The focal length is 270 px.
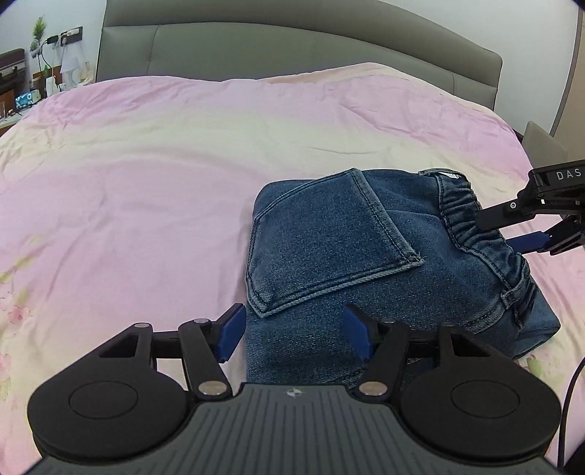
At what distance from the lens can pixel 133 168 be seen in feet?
1.052

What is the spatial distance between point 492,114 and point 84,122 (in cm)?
140.4

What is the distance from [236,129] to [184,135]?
0.319 ft

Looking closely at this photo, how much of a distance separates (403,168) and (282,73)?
2.172 feet

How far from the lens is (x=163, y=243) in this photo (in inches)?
9.45

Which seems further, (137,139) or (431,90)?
(431,90)

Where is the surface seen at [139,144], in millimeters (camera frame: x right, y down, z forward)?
(-254, -166, 373)

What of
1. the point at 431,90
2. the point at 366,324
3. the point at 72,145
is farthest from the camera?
the point at 431,90

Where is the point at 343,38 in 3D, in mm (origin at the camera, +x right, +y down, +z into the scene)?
(201, -813, 816)

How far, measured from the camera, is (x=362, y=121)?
24.41 inches

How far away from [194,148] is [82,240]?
0.759 ft

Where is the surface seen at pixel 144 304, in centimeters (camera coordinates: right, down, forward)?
(-12.1, 4.9, 19.4)

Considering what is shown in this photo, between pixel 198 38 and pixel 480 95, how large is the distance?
4.276 ft

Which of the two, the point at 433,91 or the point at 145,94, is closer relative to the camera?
the point at 145,94

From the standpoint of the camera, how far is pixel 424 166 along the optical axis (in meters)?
0.497

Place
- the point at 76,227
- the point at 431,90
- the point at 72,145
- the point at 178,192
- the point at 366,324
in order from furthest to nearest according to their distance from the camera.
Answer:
1. the point at 431,90
2. the point at 72,145
3. the point at 178,192
4. the point at 76,227
5. the point at 366,324

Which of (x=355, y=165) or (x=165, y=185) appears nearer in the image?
(x=165, y=185)

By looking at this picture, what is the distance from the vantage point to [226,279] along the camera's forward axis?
8.95 inches

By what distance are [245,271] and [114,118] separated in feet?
1.666

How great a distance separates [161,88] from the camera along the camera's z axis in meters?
0.557

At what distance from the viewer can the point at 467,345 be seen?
2.97 inches

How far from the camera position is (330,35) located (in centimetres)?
80.8

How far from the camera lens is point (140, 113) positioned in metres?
0.469
